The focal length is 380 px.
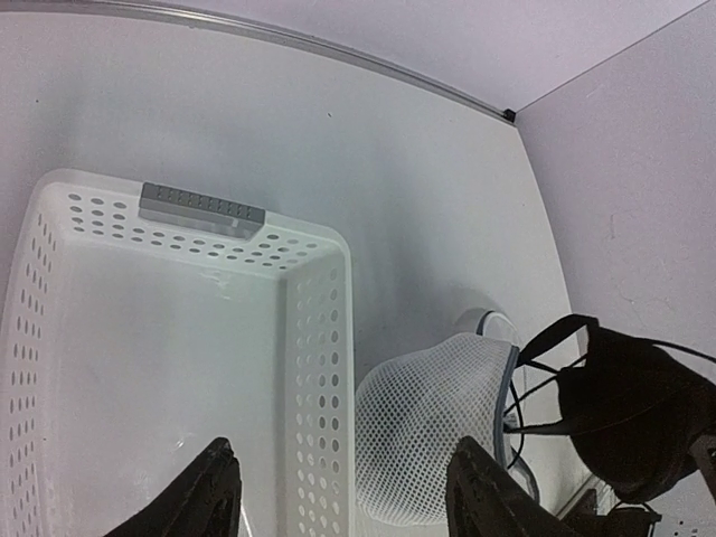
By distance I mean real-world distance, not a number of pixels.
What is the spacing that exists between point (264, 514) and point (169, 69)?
406 mm

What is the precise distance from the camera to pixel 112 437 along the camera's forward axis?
0.21 meters

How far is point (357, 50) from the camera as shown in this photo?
501mm

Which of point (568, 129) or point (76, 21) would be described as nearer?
point (76, 21)

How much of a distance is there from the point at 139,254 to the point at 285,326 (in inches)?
5.21

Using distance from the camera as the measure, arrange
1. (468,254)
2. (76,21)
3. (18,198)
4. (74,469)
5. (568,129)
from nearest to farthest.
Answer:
1. (74,469)
2. (18,198)
3. (76,21)
4. (468,254)
5. (568,129)

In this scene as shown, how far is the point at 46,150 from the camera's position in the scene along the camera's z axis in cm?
23.2

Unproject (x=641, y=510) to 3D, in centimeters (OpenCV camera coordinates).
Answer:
(42.4, 35.9, 35.6)

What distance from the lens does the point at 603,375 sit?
0.727 feet

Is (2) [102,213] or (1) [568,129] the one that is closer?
(2) [102,213]

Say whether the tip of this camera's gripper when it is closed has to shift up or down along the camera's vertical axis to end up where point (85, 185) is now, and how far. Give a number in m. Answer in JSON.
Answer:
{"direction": "up", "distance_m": 0.096}

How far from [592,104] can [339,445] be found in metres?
0.74

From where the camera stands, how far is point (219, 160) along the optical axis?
1.050 ft

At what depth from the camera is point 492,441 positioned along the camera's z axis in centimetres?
20.6

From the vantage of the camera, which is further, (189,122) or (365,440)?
(189,122)

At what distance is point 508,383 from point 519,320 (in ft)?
1.00

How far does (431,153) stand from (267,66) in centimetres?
24.1

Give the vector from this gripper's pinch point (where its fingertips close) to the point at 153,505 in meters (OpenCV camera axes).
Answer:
(-0.038, -0.005, -0.035)

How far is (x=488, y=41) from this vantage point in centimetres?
51.6

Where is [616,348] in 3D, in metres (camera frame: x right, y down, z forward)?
(0.189, 0.061, 0.220)

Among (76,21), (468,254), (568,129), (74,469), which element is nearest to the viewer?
(74,469)

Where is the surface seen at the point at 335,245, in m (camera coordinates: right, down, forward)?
(-0.010, -0.012, 0.266)

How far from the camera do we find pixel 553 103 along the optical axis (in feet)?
2.21

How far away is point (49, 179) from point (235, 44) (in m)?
0.29

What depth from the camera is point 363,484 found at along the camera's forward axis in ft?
0.85

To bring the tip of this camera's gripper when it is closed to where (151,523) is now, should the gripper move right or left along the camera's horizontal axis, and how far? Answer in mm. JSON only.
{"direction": "left", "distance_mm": 36}

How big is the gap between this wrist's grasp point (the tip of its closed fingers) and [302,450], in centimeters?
19.2
